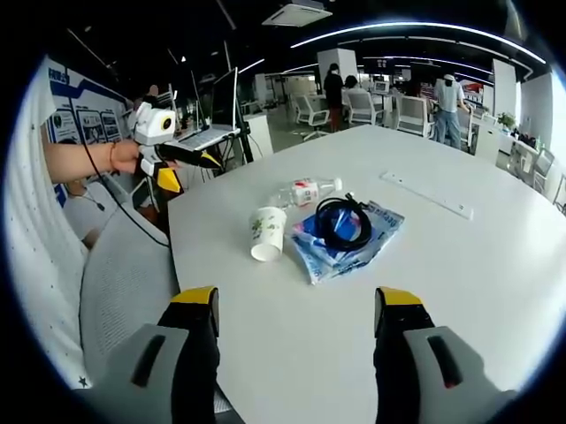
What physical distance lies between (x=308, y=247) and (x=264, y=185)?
0.305 metres

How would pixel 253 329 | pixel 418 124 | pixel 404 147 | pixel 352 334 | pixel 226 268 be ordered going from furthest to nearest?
pixel 418 124 → pixel 404 147 → pixel 226 268 → pixel 253 329 → pixel 352 334

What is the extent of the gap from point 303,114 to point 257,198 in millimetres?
3149

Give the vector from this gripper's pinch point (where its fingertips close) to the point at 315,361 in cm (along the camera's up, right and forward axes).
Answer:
(-13.9, 1.6, 4.3)

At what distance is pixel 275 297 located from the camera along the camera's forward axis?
0.260m

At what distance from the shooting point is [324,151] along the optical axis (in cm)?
72.1

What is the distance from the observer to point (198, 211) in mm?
490

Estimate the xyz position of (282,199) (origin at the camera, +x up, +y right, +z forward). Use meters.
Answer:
(0.015, -0.025, 0.424)

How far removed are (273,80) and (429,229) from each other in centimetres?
580.1

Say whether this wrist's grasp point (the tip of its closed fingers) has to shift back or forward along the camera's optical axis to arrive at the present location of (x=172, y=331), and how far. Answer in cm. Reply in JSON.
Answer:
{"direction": "back", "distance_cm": 7.4}

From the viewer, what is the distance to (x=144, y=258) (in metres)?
0.288

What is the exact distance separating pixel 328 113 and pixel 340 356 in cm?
341.7

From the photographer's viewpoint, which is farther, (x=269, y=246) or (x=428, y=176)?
(x=428, y=176)

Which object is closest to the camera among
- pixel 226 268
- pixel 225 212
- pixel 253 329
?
pixel 253 329

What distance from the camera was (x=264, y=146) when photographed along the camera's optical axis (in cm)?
220.4

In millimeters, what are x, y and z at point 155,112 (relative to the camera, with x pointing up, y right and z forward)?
(164, -243, 229)

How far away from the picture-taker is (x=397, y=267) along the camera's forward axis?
0.868 feet

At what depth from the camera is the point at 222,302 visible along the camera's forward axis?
0.843 ft

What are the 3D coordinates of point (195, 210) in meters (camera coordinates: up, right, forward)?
(-0.014, -0.288, 0.498)

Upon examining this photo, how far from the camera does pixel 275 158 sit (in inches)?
28.62

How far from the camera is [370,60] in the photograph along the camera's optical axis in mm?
2600

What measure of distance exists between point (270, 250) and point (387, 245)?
0.211 m

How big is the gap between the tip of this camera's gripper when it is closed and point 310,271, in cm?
14.8

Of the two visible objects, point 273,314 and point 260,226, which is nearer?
point 273,314

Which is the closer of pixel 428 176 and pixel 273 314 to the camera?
pixel 273 314

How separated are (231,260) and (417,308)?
1.062ft

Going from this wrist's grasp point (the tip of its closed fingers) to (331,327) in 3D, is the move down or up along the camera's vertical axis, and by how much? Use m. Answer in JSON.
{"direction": "down", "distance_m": 0.108}
